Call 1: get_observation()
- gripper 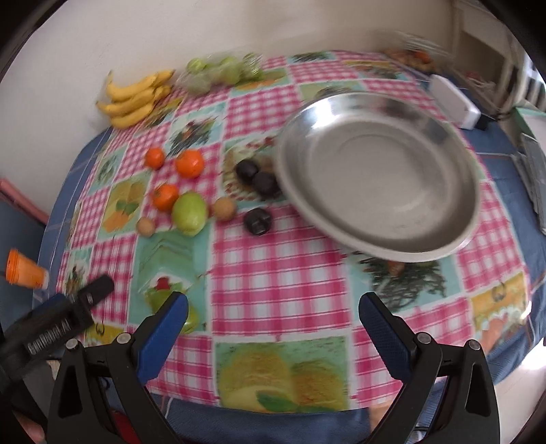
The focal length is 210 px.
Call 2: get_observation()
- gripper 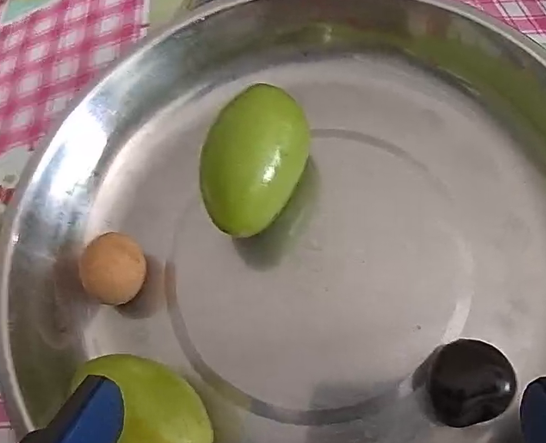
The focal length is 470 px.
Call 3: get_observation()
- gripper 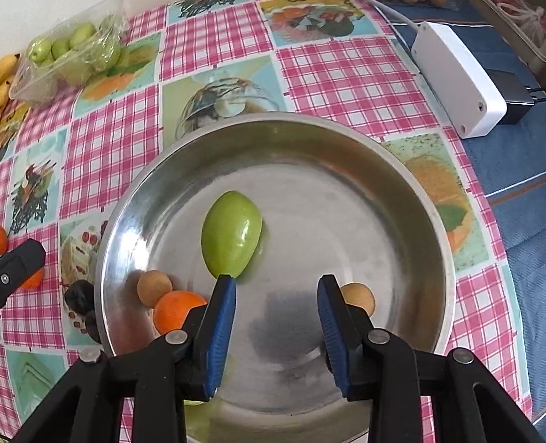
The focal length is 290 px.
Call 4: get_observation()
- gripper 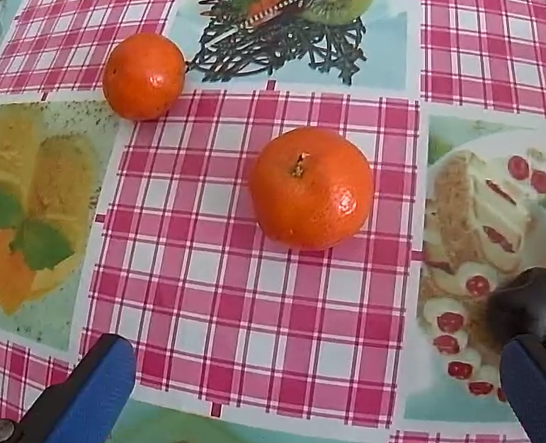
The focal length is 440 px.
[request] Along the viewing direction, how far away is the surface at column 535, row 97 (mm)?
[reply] 154 millimeters.
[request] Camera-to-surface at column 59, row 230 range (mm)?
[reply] 178 millimeters.
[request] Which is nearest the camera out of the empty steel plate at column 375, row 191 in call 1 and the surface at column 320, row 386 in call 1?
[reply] The surface at column 320, row 386 in call 1.
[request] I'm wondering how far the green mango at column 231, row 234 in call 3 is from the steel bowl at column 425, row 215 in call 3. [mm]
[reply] 121 millimeters.
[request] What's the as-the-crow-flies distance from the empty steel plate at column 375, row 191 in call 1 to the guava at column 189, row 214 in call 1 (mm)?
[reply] 190 millimeters.
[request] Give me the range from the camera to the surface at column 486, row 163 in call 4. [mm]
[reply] 151 millimeters.
